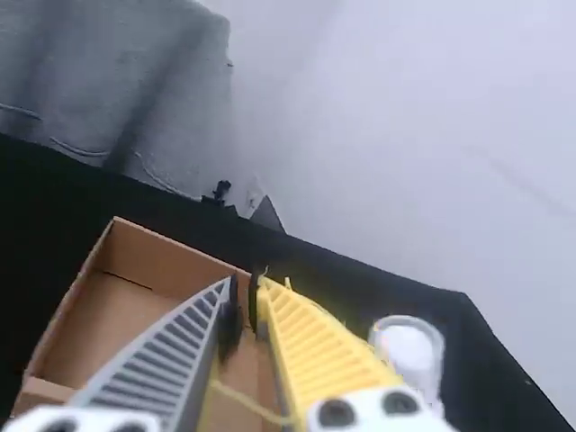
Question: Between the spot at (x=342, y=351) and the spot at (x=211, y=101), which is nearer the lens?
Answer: The spot at (x=342, y=351) is nearer.

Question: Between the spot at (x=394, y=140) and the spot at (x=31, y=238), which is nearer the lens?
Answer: The spot at (x=31, y=238) is nearer.

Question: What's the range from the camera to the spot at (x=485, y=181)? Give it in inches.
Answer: That's 30 in.

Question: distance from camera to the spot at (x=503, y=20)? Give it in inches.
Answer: Close to 29 in.

